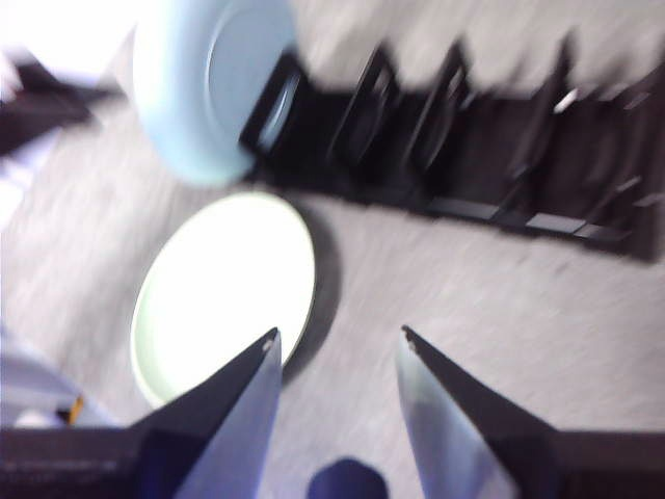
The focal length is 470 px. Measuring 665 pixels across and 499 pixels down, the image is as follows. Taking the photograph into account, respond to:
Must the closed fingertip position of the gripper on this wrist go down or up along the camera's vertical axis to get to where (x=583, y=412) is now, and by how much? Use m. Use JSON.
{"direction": "down", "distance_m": 0.067}

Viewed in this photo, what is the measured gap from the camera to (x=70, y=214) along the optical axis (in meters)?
0.66

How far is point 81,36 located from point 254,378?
94.7 centimetres

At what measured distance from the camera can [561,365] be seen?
0.28m

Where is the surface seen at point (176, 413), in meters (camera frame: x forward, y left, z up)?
(0.084, 0.029, -0.029)

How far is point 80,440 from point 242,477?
4.7 centimetres

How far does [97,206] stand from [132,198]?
7.2 cm

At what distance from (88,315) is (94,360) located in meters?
0.06

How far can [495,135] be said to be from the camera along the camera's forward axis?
350 millimetres

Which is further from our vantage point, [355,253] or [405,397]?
[355,253]

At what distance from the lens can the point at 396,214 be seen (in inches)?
15.10

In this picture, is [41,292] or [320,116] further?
[41,292]

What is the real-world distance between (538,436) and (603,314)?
25.8 centimetres

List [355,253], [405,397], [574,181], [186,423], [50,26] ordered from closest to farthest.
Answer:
[186,423] → [405,397] → [574,181] → [355,253] → [50,26]

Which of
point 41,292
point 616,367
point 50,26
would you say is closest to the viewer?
point 616,367

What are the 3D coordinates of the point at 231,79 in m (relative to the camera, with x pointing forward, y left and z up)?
(0.384, 0.089, 0.138)

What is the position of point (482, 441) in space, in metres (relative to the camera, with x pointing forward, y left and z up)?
(0.076, -0.023, -0.031)

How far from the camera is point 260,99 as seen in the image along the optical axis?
40.8cm

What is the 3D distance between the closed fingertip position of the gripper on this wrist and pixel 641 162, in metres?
0.19

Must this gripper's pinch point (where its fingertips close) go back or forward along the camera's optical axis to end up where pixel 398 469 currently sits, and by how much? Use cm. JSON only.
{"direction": "forward", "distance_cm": 16.9}

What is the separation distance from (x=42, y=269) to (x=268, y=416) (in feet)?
2.15

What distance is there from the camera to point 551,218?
0.30 m

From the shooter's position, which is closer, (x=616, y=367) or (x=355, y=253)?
(x=616, y=367)

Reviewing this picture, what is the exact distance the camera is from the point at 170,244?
0.47 meters

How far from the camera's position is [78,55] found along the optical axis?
0.85 meters

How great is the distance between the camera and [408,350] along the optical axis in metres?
0.11

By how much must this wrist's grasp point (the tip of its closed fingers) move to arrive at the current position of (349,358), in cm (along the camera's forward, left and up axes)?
(21.8, -0.7, -5.7)
